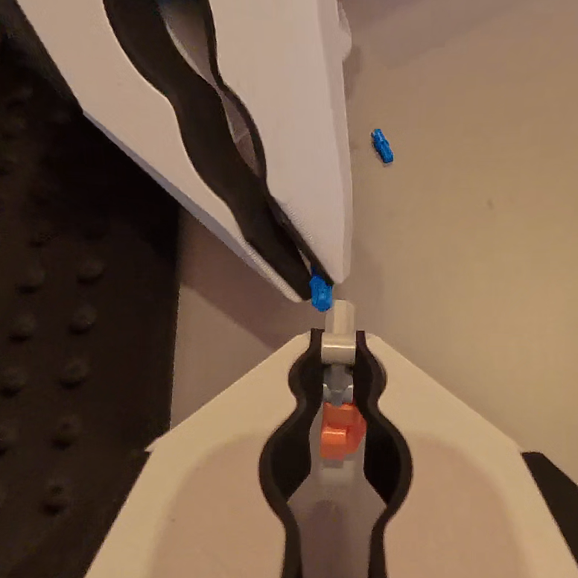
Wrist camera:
At what distance from the camera does point (171, 334) appear? Answer in a sentence. Looking through the camera, point (171, 334) is about 238 mm away.
How much farther from the viewer is point (118, 234) than point (42, 48)? Answer in a sentence. Subtracting the depth of point (42, 48) from that of point (118, 234) gives 102 mm.
Depth-wise, point (190, 191) or point (496, 523): which comes first? Answer in a sentence. Between point (190, 191) and point (496, 523), the one more in the foreground is point (496, 523).
